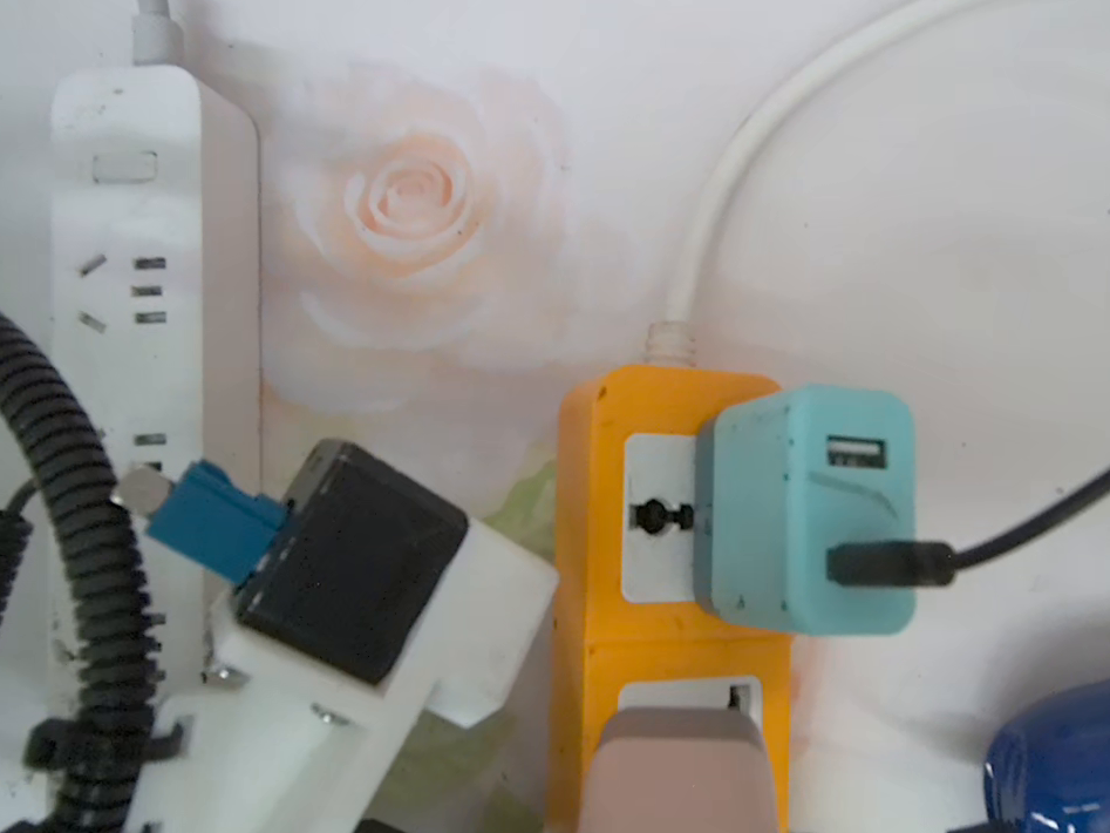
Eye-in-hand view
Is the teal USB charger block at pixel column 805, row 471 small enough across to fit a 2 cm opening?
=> no
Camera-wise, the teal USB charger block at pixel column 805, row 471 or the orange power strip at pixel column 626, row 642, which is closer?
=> teal USB charger block
